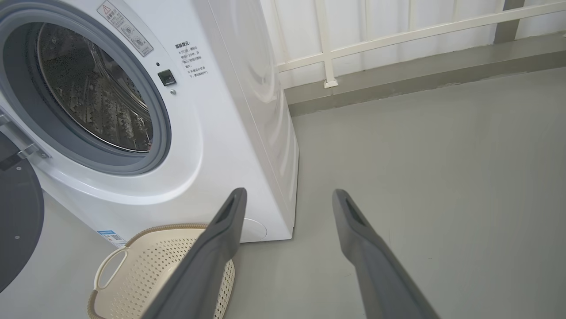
viewer distance to the white railing near column 397, row 38	969mm.
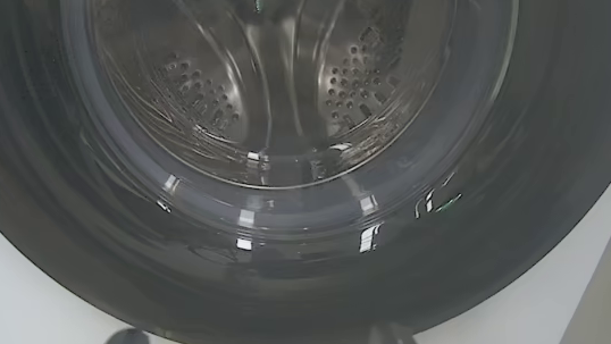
viewer distance to the spot at pixel column 1, row 51	353mm.
